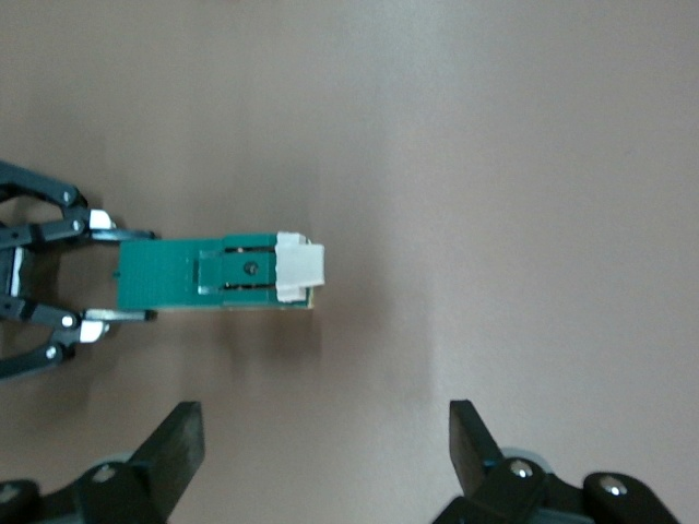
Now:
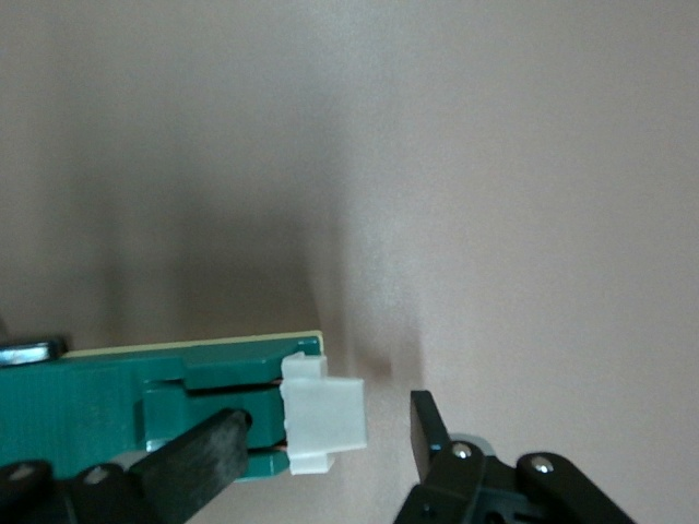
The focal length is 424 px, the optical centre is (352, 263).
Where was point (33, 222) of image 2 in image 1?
[145, 171]
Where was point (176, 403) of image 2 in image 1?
[217, 265]
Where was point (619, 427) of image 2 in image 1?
[528, 325]
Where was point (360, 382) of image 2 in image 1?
[322, 247]
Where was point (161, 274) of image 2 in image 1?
[215, 204]
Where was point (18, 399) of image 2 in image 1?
[131, 259]
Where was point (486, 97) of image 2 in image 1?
[432, 96]
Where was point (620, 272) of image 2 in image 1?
[530, 213]
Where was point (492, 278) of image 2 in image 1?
[432, 214]
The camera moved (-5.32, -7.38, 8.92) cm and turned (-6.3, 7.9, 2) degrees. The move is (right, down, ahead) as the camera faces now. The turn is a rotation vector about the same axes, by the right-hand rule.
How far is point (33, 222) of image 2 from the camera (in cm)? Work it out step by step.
Match in image 1: (145, 171)
Lens distortion: small
Without the rotation = (145, 171) rotated by (6.3, -7.9, -2) degrees = (54, 120)
Shift in y = 120 - 222 = -102 px
Pixels from centre = 120 - 263 = -143 px
Depth = (focal length · move down - pixels from centre · move ahead) / shift = (424 · (-7.38) - (-143) · 8.92) / (-102) = (-3129.12 - (-1275.56)) / (-102) = -1853.56 / (-102) = 18.2 cm
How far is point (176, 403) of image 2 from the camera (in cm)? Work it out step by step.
Match in image 1: (217, 265)
Lens distortion: small
Without the rotation = (217, 265) rotated by (6.3, -7.9, -2) degrees = (148, 223)
Shift in y = 223 - 403 = -180 px
Pixels from centre = 223 - 263 = -40 px
Depth = (focal length · move down - pixels from centre · move ahead) / shift = (424 · (-7.38) - (-40) · 8.92) / (-180) = (-3129.12 - (-356.8)) / (-180) = -2772.32 / (-180) = 15.4 cm
